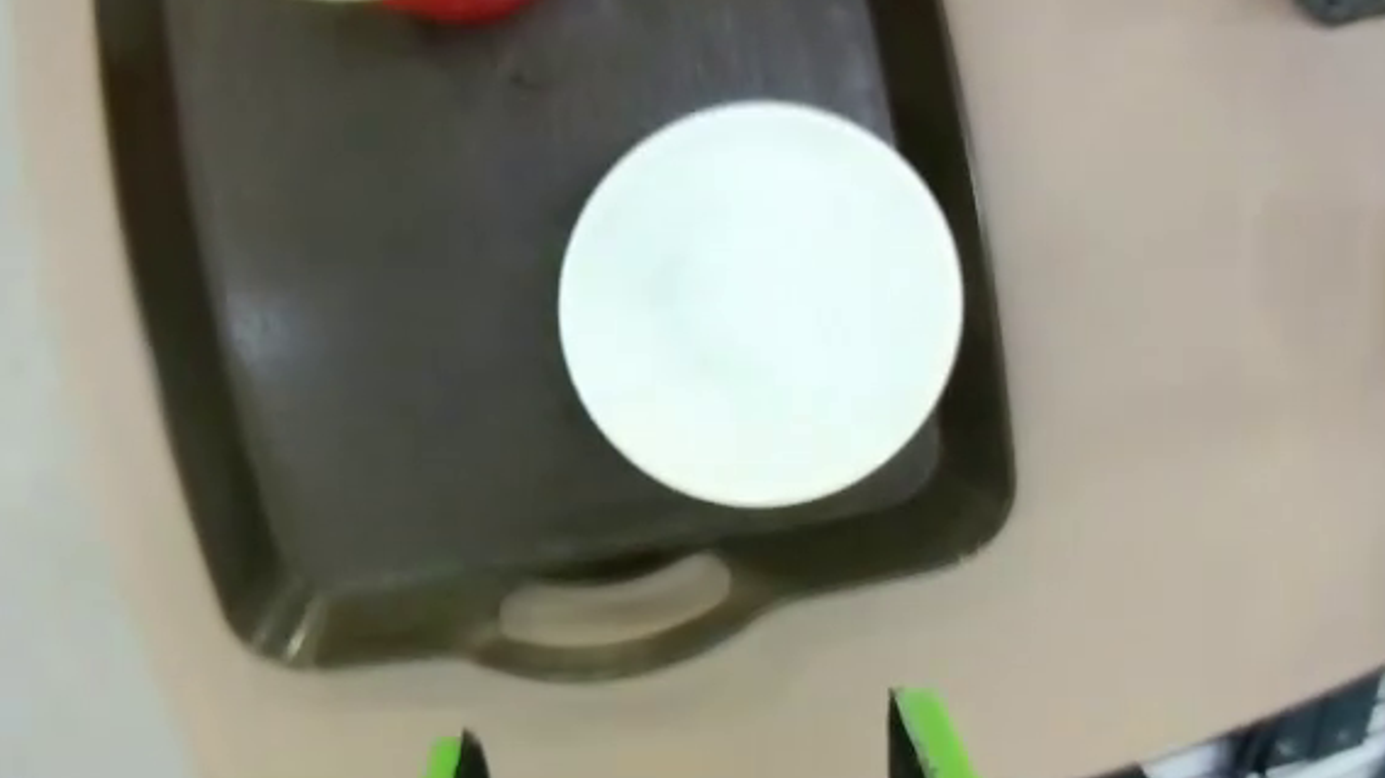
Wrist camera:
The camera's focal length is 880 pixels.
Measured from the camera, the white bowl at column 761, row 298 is 24.2 cm away.
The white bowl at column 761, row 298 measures 11.3 cm across.
